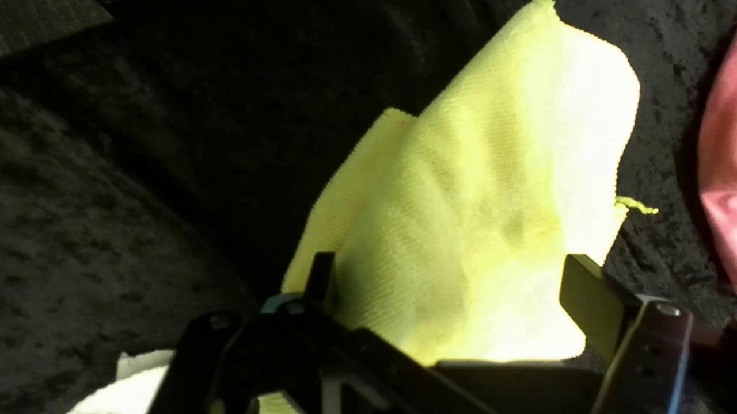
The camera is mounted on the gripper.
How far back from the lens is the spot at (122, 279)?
6.9 in or so.
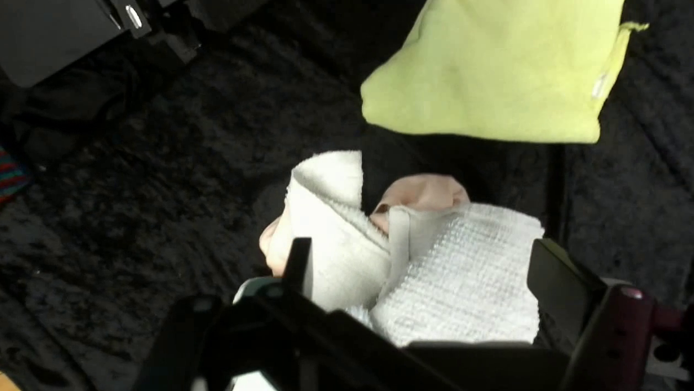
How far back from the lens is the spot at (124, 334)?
17.0 in or so.
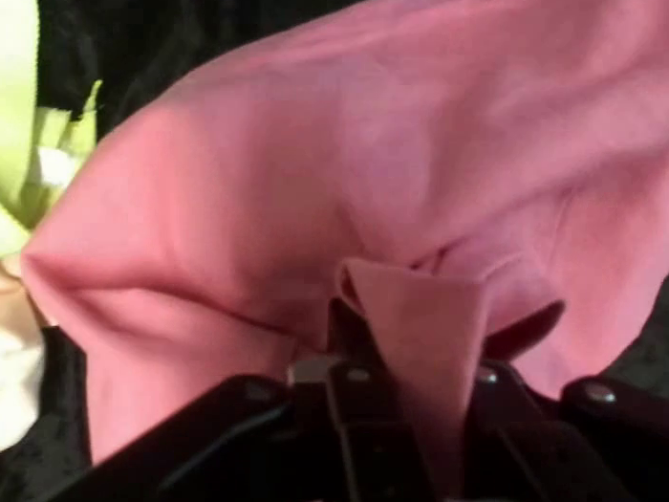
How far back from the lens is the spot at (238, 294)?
6.5 in or so.
